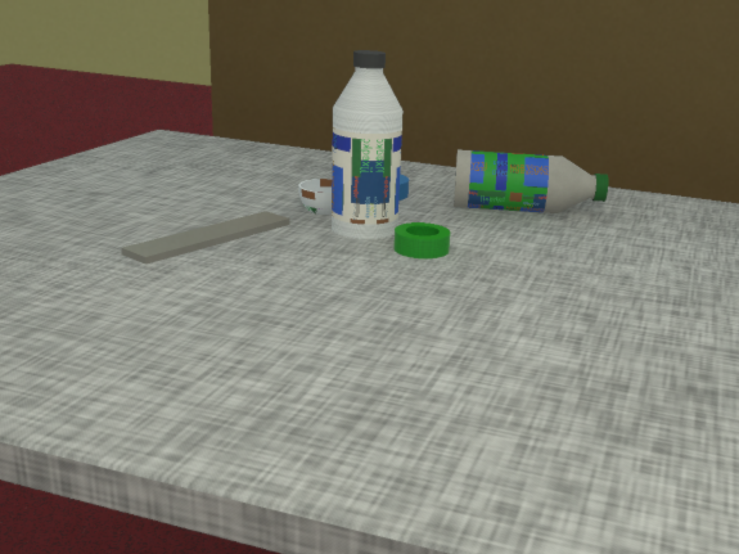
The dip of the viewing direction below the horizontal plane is 21 degrees.
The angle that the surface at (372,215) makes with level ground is 90 degrees.
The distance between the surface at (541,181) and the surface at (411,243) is 0.20 metres.
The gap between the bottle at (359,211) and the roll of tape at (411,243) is 0.02 metres.
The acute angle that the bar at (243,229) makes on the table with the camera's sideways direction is 49 degrees.
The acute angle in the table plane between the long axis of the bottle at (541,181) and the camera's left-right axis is 6 degrees.
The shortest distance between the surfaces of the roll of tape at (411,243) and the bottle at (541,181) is 0.11 metres.
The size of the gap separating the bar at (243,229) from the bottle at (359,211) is 0.04 metres.
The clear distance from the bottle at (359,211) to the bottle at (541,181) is 0.08 metres.
